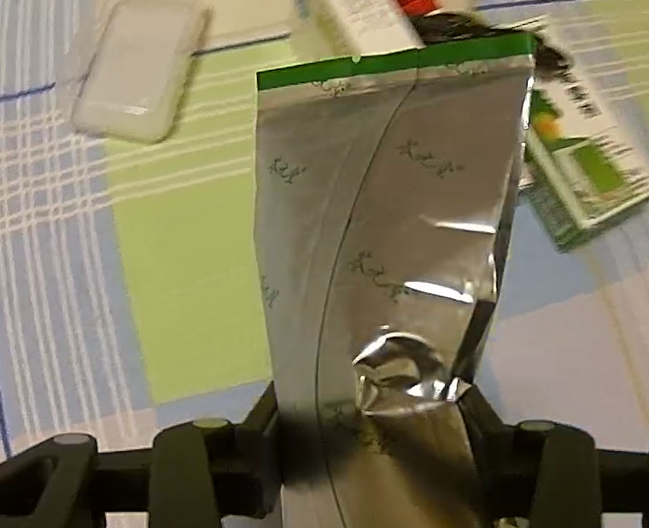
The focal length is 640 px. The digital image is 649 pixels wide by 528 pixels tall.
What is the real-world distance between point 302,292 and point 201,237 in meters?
0.168

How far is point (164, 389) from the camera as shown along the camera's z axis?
26.6 centimetres

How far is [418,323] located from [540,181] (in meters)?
0.183

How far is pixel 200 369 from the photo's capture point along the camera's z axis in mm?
270

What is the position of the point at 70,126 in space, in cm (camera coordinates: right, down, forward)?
(-12.9, -6.8, 30.0)

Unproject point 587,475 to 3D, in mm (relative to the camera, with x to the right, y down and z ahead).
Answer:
(37, 31, 83)

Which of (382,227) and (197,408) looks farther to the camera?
(197,408)

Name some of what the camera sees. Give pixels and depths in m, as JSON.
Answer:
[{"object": "silver foil pouch", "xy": [388, 230], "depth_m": 0.125}]

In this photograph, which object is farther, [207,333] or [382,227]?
[207,333]

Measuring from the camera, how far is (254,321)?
27.8cm

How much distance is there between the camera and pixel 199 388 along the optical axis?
0.877 feet

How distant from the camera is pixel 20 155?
0.963 ft

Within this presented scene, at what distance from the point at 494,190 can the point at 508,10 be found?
0.269 m

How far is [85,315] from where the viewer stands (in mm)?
273

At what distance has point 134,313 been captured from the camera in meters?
0.275

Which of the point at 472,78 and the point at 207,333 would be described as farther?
the point at 207,333

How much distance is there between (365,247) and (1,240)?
22.6cm

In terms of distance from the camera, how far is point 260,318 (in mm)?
279
